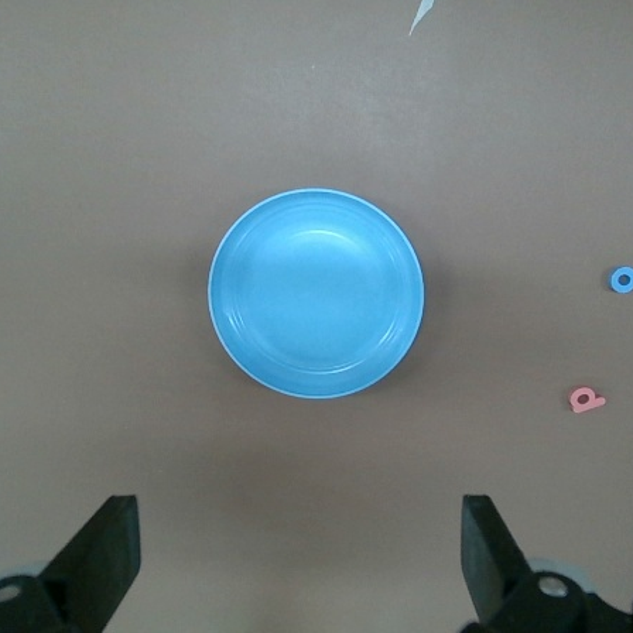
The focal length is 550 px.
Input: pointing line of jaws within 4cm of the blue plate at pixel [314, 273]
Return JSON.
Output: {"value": false}
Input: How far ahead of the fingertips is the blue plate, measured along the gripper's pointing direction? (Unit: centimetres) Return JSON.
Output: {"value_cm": 35.9}
